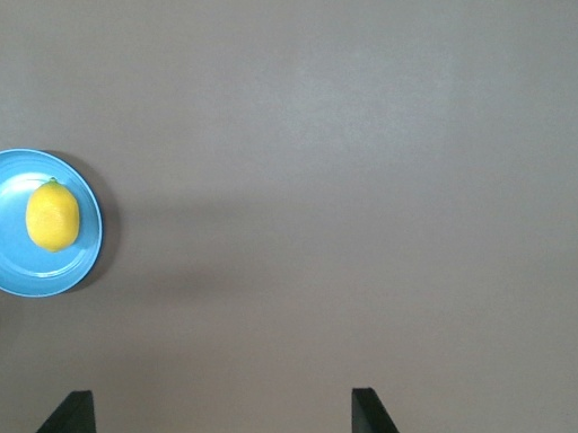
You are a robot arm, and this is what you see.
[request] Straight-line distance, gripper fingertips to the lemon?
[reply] The distance separating the lemon from the fingertips is 0.448 m.
